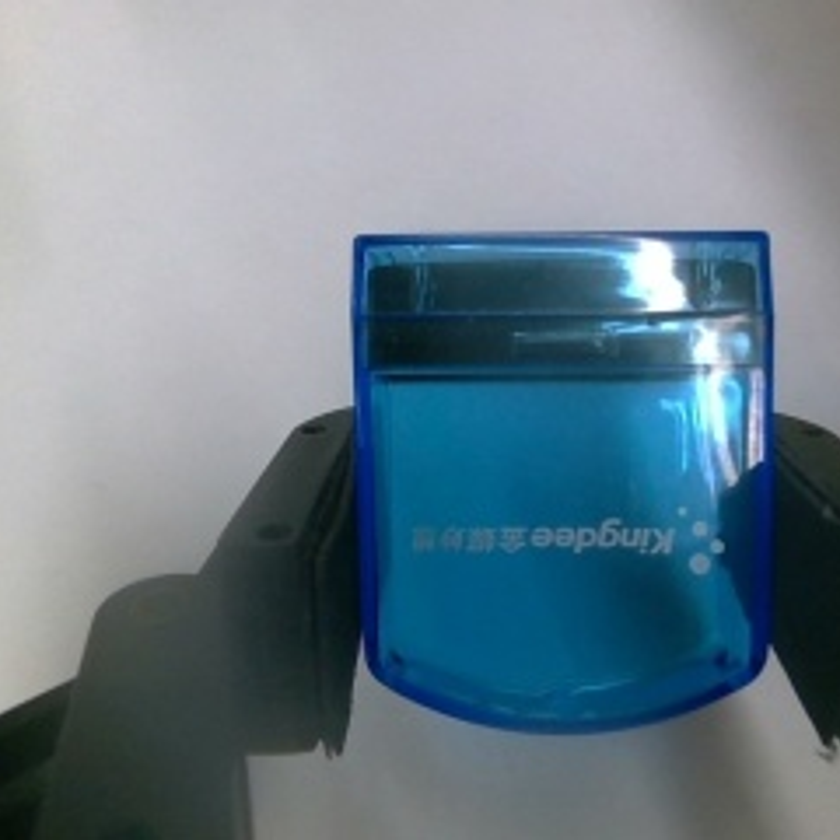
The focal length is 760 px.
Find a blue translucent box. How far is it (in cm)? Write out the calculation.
Pixel: (561, 355)
Edge pixels: (561, 237), (566, 731)
Apparent span = sqrt((566 - 561)^2 + (731 - 237)^2) = 494 px
Real span: about 5.0 cm
Distance = focal length * real span / apparent span = 760 * 5.0 / 494 = 7.7 cm
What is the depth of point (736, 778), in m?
0.130
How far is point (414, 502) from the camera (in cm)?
7.7
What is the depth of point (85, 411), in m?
0.162
